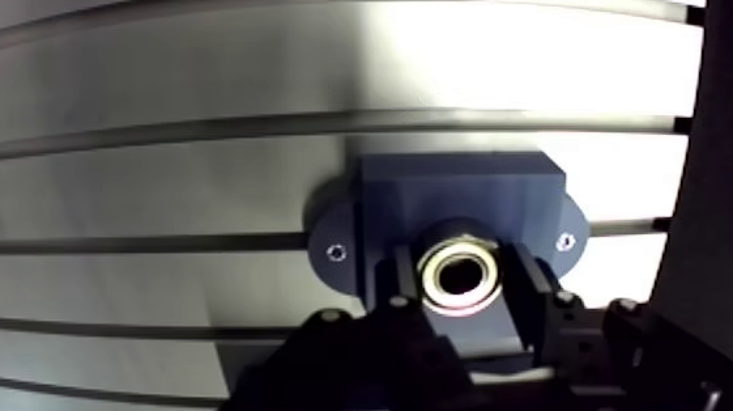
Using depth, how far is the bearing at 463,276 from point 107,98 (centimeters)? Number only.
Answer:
15.4
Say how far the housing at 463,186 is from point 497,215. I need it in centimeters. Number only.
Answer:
1.8
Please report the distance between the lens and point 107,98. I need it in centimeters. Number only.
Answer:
17.7
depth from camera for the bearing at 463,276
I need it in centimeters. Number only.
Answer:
17.9
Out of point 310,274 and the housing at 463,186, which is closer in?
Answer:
housing at 463,186
